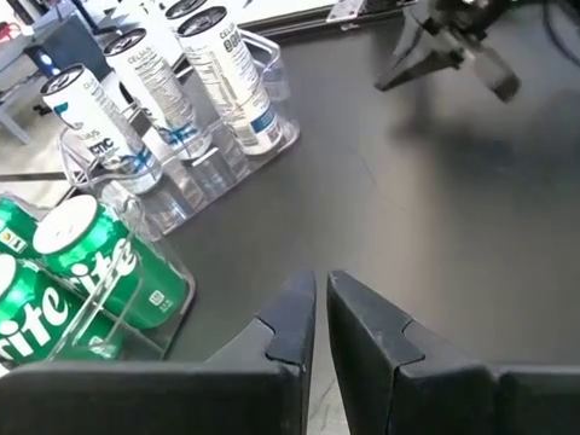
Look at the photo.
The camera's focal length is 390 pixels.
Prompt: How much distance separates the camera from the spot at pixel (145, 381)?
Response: approximately 0.034 m

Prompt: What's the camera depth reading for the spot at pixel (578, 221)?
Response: approximately 0.299 m

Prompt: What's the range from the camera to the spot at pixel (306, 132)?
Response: approximately 0.481 m

